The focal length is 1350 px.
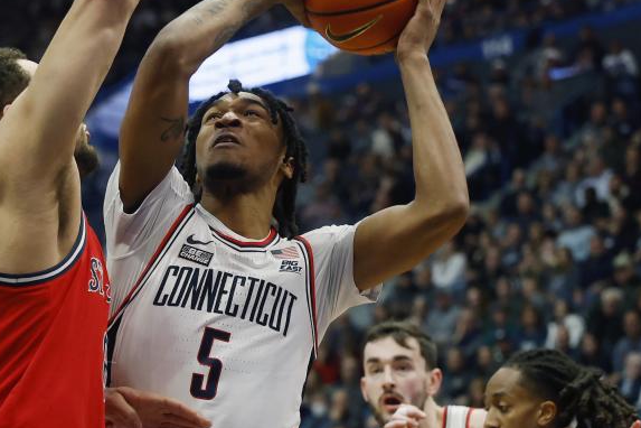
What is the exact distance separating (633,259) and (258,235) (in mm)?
9543

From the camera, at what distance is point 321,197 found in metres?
17.8

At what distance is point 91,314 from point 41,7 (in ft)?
79.5

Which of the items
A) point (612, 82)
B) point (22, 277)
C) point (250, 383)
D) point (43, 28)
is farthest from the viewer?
point (43, 28)

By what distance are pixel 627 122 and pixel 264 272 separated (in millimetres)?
12136

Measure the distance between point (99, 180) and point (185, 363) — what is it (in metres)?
18.6

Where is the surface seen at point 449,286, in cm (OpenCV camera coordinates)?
(139, 78, 1466)

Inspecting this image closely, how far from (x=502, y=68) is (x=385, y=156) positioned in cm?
194

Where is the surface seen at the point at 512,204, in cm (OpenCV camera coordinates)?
(215, -10, 1524)

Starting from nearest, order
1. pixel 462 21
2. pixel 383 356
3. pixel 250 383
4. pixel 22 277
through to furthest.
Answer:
1. pixel 22 277
2. pixel 250 383
3. pixel 383 356
4. pixel 462 21

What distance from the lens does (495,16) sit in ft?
63.7

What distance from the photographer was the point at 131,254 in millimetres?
3776

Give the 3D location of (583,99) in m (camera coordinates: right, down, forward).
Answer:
(3.20, -1.40, 16.67)

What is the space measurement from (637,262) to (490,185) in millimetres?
4207

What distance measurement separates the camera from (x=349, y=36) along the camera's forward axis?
410 cm

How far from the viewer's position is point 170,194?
382 cm

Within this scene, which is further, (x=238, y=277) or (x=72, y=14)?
(x=238, y=277)

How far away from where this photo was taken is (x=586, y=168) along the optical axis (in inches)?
587

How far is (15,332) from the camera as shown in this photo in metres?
2.99

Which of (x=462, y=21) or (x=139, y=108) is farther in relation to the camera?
(x=462, y=21)

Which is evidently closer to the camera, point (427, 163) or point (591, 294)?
point (427, 163)

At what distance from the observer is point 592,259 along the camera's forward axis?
13048 mm

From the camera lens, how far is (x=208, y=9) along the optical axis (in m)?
3.78
